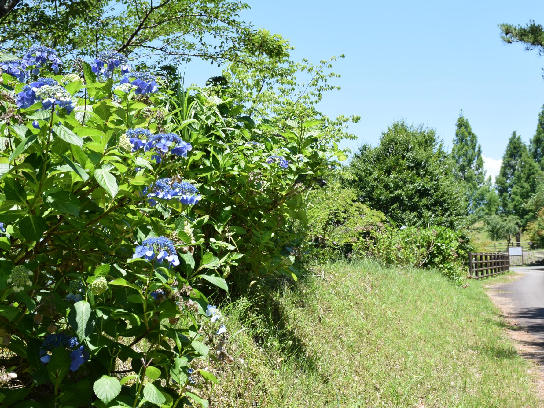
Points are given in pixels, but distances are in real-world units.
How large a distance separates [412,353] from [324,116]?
32.3 ft

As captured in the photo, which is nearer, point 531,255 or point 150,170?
point 150,170

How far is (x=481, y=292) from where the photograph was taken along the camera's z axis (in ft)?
45.7

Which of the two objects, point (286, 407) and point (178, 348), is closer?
point (178, 348)

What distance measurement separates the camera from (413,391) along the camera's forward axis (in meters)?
4.28

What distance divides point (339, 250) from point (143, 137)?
6.94 meters

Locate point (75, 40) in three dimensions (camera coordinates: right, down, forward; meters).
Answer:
(-4.44, -3.70, 9.63)

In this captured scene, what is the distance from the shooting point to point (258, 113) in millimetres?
5126

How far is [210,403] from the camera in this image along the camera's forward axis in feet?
9.19

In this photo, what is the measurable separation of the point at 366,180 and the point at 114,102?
57.9 ft

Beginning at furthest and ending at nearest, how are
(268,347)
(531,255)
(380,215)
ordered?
(531,255)
(380,215)
(268,347)

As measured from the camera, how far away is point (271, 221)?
11.6 ft

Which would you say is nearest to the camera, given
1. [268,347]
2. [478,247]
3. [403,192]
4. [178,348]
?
[178,348]

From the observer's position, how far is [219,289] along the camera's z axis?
414 cm

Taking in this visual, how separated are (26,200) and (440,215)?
18718mm

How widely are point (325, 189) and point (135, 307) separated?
7482 millimetres

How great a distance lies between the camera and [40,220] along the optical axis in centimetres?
156

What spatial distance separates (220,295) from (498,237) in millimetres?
71949

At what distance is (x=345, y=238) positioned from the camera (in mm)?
8565

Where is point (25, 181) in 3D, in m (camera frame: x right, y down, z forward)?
(-0.97, -0.09, 1.68)

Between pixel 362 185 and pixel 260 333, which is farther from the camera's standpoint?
pixel 362 185

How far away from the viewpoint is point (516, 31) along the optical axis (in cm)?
1107

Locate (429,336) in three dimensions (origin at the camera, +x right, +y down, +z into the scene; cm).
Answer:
(229, 192, 620)
